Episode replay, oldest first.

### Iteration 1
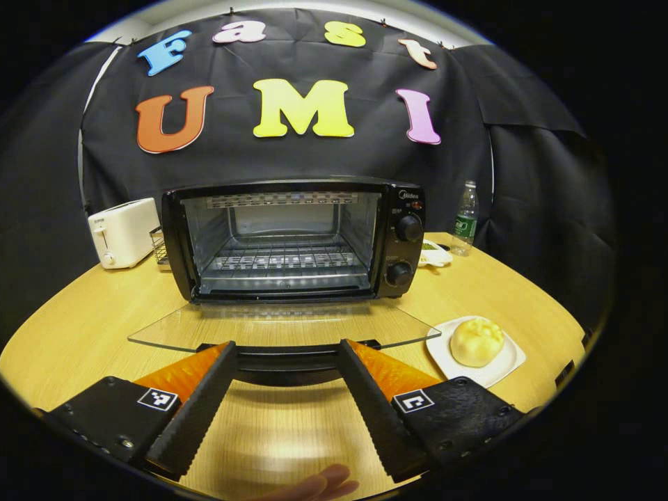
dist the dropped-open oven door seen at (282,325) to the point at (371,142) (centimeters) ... 65.7
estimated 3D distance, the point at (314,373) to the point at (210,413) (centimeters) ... 8.3

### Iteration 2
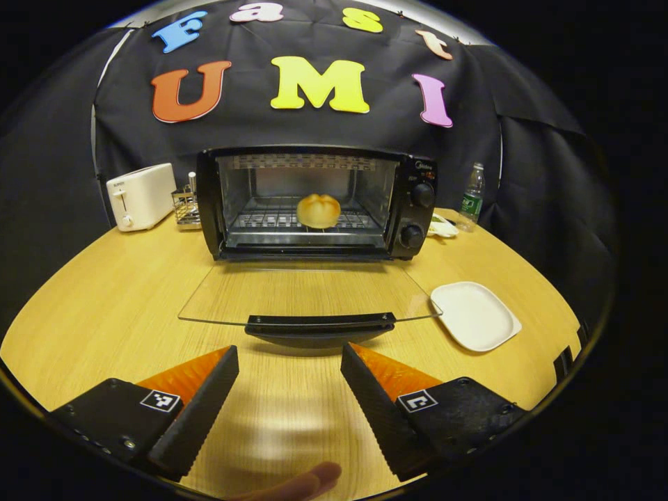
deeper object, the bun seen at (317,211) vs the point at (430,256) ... point at (430,256)

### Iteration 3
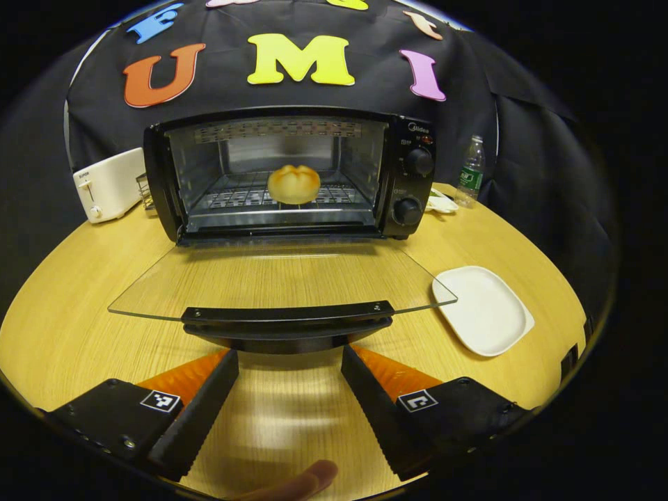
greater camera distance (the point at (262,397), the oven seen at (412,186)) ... oven seen at (412,186)
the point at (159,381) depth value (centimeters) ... 6.7
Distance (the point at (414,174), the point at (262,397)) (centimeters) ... 27.6
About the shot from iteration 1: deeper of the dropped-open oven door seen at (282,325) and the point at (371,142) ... point at (371,142)

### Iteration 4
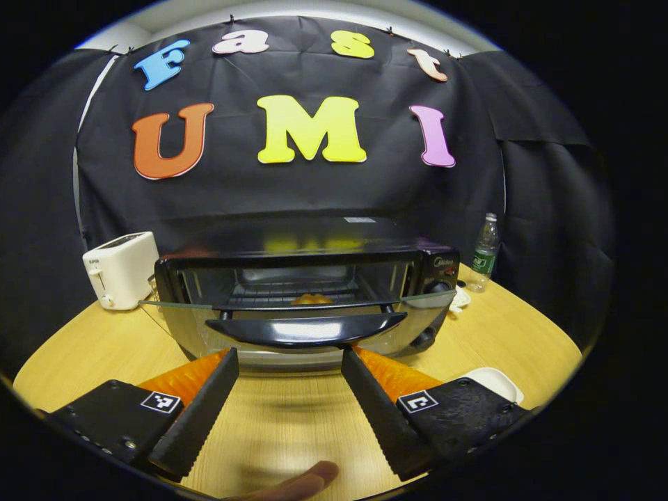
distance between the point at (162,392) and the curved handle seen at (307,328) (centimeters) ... 8.9
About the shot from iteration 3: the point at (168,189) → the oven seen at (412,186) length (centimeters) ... 28.1
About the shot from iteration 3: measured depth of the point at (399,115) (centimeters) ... 18.6

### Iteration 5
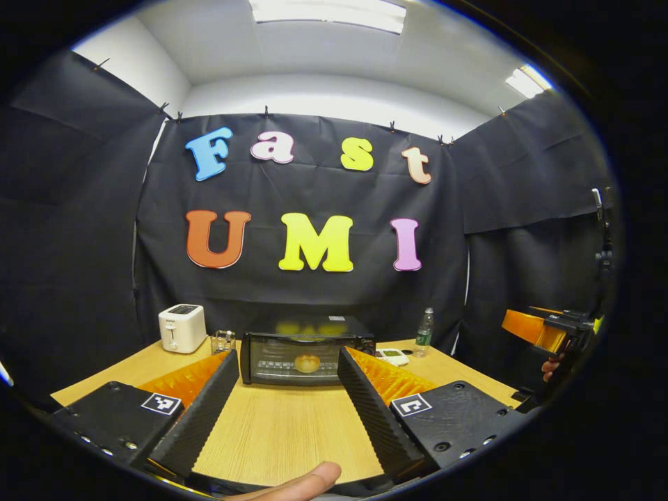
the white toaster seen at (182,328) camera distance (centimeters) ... 51.3
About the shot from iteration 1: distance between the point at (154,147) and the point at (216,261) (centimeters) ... 56.3
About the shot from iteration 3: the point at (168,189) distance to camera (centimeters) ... 19.2
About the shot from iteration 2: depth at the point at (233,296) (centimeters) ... 24.9
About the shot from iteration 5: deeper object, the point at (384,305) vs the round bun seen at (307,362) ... point at (384,305)
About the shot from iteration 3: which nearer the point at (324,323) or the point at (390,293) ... point at (324,323)
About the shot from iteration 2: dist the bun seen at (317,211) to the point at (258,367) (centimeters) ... 24.7
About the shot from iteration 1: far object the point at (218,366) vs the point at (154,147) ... point at (154,147)
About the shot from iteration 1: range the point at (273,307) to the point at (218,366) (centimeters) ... 19.7
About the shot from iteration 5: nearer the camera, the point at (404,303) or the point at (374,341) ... point at (374,341)
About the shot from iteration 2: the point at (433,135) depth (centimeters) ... 65.6
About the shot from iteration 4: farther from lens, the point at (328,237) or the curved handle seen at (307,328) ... point at (328,237)
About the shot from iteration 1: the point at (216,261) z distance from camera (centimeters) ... 31.4
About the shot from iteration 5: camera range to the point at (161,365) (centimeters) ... 39.9
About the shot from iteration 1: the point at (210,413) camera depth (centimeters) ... 6.5
